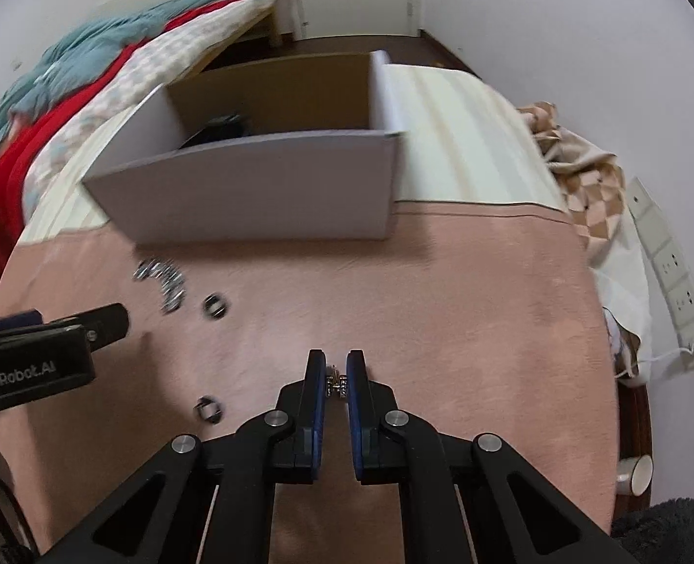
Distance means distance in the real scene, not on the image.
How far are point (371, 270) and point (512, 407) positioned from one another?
0.334ft

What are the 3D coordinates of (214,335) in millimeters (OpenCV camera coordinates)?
(-68, 27, 142)

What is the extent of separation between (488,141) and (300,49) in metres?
1.983

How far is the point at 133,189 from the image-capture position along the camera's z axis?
0.416 ft

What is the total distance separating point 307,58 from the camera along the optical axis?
0.555 feet

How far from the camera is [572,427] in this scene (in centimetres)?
11.0

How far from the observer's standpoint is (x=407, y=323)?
14.4cm

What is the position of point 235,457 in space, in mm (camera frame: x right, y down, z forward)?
(-26, 42, 59)

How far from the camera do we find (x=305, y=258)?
164mm

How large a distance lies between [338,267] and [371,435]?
0.101 metres

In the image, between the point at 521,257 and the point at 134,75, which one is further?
the point at 134,75

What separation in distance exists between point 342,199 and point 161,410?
0.463 feet

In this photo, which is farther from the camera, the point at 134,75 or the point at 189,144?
the point at 134,75

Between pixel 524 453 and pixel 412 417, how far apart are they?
8.6 cm

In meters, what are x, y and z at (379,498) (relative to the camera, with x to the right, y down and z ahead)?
(0.015, 0.092, 0.104)

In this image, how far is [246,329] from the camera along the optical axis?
14.4 cm

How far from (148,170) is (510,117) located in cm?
32.0

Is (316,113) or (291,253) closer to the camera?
(291,253)

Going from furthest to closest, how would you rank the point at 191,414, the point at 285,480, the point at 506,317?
the point at 506,317 → the point at 191,414 → the point at 285,480

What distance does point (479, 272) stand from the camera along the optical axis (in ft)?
0.512

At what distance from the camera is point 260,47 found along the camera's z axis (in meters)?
1.657

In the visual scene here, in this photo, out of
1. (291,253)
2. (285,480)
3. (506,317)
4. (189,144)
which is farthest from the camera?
(189,144)

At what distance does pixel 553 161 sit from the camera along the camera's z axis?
52.4 centimetres
